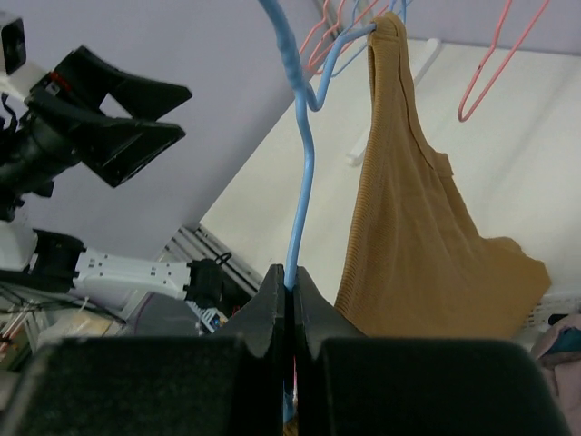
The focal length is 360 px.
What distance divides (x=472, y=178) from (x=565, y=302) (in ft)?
0.946

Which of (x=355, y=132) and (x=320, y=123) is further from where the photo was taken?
(x=320, y=123)

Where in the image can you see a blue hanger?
[307, 157]

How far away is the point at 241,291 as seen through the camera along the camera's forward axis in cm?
79.4

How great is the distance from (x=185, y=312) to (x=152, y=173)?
352mm

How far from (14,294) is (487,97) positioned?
3.510 feet

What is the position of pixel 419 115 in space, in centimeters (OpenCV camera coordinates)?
(27.8, -23.4, 78.2)

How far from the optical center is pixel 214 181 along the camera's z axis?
3.335ft

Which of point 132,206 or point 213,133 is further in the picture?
point 213,133

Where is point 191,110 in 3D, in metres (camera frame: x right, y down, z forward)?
(-0.255, -0.276, 0.877)

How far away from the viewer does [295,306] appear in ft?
0.320

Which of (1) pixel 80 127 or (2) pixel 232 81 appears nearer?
(1) pixel 80 127

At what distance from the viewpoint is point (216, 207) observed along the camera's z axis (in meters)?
0.972

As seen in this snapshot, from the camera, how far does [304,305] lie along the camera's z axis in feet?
0.314

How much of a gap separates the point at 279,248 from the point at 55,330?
0.622 metres

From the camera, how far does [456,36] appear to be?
809 mm

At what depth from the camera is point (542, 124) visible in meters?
0.642

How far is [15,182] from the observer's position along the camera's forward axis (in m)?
0.367
